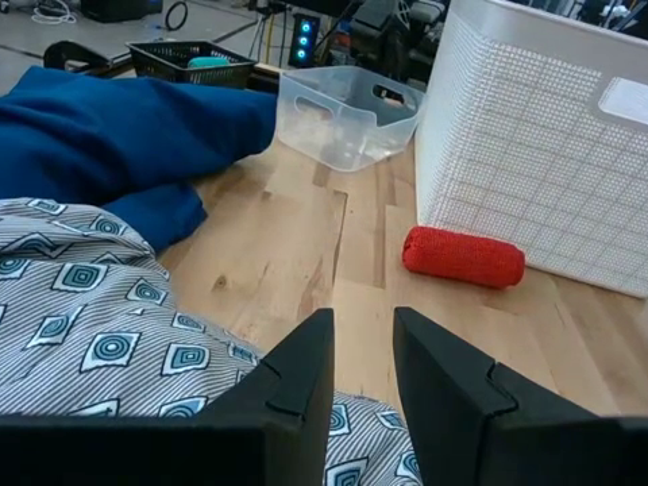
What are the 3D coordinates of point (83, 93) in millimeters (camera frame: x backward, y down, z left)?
(-338, -116, 187)

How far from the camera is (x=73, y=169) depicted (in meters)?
0.30

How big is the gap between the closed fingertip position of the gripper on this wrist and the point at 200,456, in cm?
7.7

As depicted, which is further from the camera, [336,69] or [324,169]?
[336,69]

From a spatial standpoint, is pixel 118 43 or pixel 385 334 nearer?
pixel 385 334

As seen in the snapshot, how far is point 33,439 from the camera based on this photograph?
0.115ft

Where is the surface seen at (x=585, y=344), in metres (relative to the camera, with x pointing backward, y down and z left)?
(-0.362, 0.086, -0.219)

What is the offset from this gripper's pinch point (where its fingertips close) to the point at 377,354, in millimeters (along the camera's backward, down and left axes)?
(-195, 58, -27)

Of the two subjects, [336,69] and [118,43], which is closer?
[336,69]

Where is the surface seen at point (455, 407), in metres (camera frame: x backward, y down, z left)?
(-0.068, 0.026, -0.021)

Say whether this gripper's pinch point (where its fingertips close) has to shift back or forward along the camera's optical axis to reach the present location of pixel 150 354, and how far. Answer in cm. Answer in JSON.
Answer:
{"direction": "forward", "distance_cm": 5.0}

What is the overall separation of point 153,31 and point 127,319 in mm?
4763

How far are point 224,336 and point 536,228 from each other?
32.3cm

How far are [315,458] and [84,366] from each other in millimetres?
114

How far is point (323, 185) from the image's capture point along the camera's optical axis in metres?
0.49

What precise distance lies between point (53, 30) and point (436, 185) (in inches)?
166.69

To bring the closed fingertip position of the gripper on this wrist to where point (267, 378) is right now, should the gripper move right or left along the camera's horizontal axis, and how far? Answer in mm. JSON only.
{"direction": "left", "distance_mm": 19}

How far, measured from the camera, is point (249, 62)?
0.67 m

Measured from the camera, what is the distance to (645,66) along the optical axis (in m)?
0.31

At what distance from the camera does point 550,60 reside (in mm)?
321

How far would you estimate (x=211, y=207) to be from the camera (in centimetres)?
40.8

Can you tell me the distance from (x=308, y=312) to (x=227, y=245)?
96mm

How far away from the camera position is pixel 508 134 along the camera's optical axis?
0.36 m

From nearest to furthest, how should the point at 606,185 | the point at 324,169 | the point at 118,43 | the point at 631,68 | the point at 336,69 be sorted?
the point at 631,68 < the point at 606,185 < the point at 324,169 < the point at 336,69 < the point at 118,43

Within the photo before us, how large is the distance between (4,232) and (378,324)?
0.24 m

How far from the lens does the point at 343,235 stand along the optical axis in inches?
16.56

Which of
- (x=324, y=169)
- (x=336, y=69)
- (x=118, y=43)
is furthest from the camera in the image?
(x=118, y=43)
